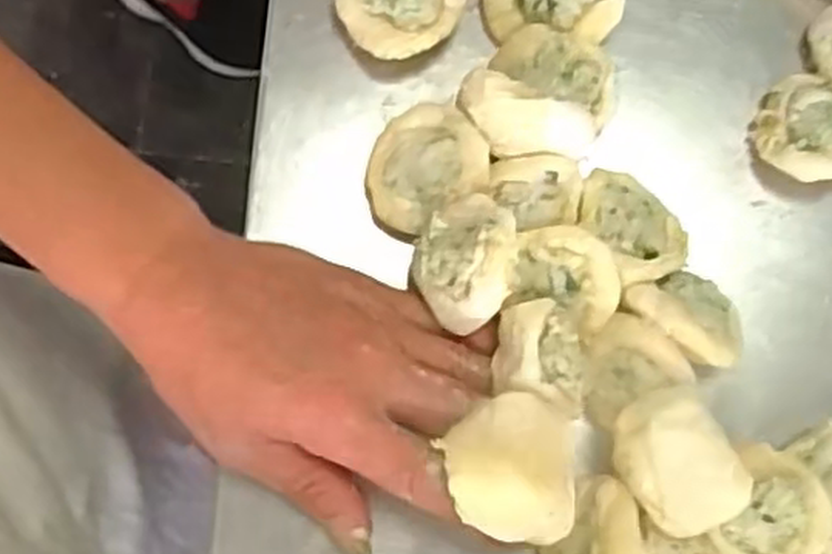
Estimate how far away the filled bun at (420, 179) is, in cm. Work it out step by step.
Edges: (372, 213), (481, 134)
Actual size ≈ 5.9 cm
Size in pixels = √((481 − 372)² + (213 − 134)²) = 135 px
Focal length ≈ 920 px
Distance from the camera = focal length × actual size / size in pixels = 920 × 5.9 / 135 = 40.2 cm
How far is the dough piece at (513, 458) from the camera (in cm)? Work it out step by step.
Edges: (509, 391), (508, 543)
Actual size ≈ 5.7 cm
Size in pixels = √((509 − 508)² + (543 − 391)²) = 152 px
Distance from the camera = focal length × actual size / size in pixels = 920 × 5.7 / 152 = 34.5 cm
